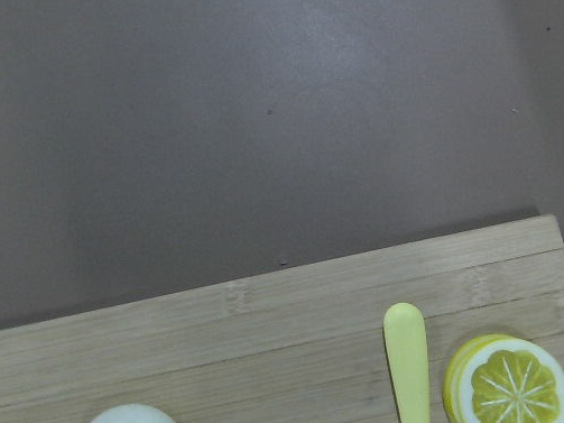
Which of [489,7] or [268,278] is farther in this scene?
[489,7]

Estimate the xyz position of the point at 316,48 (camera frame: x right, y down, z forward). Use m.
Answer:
(0.022, -0.105, 0.333)

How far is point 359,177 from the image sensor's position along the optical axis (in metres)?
0.317

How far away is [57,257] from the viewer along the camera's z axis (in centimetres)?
32.3

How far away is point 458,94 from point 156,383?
9.75 inches

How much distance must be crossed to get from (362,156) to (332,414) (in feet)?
0.495

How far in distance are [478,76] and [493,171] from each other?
62 millimetres

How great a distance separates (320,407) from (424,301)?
8.1 centimetres

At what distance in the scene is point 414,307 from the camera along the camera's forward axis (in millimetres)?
279

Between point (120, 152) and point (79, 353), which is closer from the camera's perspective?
point (79, 353)

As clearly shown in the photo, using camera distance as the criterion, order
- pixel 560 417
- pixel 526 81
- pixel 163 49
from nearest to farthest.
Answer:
pixel 560 417 → pixel 526 81 → pixel 163 49

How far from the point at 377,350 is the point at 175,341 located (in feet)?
0.366

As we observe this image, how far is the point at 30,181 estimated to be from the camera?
332 mm

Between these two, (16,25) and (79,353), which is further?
(16,25)

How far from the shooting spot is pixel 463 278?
0.934 feet

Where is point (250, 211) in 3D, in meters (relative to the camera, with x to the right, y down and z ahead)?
(-0.019, 0.000, 0.319)

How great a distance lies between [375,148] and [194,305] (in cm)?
14.3

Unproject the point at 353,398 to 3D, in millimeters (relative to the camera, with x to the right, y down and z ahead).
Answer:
(39, 101, 279)

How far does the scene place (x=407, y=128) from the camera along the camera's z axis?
32.0 centimetres

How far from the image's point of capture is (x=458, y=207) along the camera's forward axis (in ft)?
1.014

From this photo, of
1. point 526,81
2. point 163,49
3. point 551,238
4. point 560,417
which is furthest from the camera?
point 163,49

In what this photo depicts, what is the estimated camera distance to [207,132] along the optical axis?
329 millimetres

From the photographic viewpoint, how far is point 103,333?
0.296 meters
